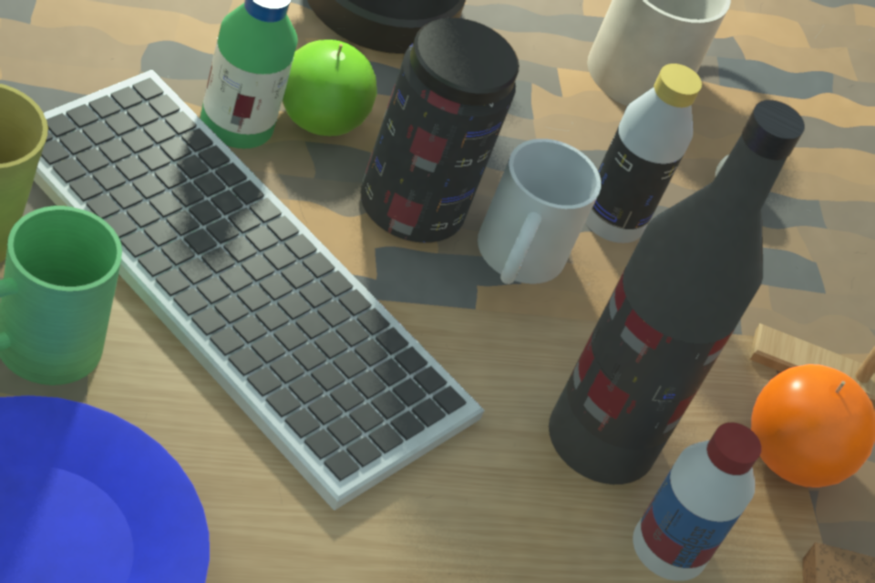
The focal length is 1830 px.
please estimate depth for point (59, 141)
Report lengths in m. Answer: 1.25 m
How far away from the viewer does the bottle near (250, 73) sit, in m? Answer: 1.25 m
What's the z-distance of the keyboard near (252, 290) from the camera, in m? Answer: 1.20 m
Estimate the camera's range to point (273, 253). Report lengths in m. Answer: 1.23 m
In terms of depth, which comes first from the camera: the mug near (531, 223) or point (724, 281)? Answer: point (724, 281)
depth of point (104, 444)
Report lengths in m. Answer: 1.10 m
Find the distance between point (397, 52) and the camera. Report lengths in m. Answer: 1.41 m
